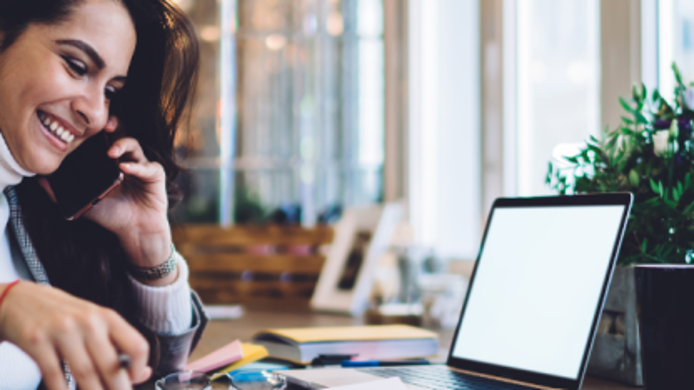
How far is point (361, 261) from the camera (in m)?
2.311
